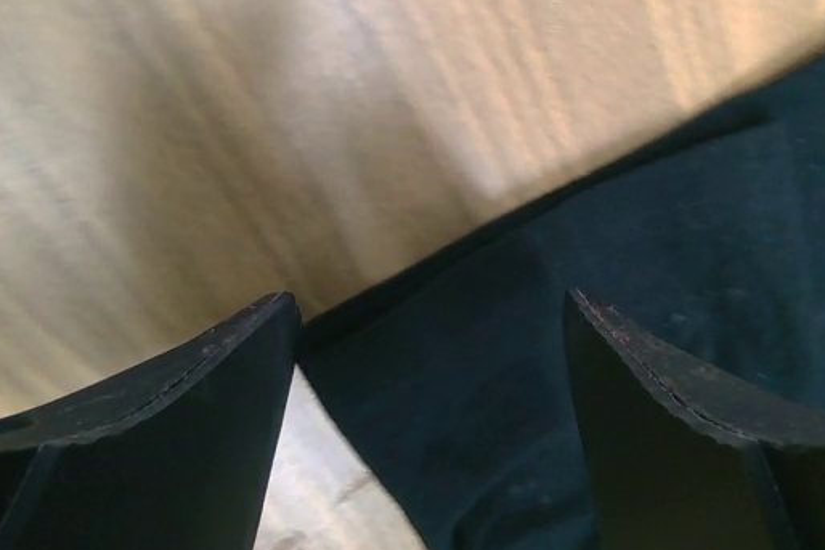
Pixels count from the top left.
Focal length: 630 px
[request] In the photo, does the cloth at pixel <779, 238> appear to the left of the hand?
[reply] No.
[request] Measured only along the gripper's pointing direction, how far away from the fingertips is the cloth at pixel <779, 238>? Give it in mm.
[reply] 41
